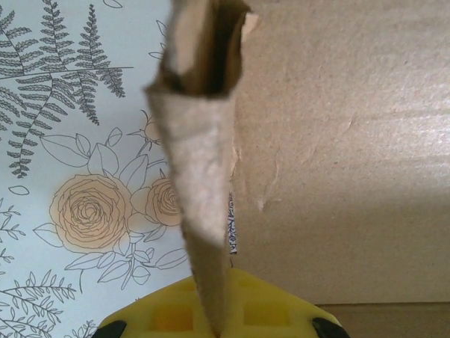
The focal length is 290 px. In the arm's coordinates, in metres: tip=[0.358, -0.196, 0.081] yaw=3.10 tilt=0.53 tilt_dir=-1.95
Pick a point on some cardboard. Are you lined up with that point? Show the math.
Cardboard: pixel (341, 177)
Going straight down, the gripper lands at: (195, 249)
Offset right in the image ≈ 0.073 m
Offset up in the image ≈ 0.036 m
Image right, in the arm's axes = (cos(yaw), sin(yaw)) = (cos(3.10), sin(3.10)) = (-0.999, 0.042)
Image up, in the arm's axes = (-sin(yaw), cos(yaw)) = (-0.042, -0.999)
Move = offset right × image right + offset up × image up = 0.073 × (-0.999, 0.042) + 0.036 × (-0.042, -0.999) = (-0.074, -0.033) m
Target = tip + move = (0.358, -0.196) + (-0.074, -0.033) = (0.284, -0.229) m
Length of the move = √((-0.074)² + (-0.033)²) = 0.081 m
Lined up (within 0.02 m)? 0.081 ≥ 0.02, so no
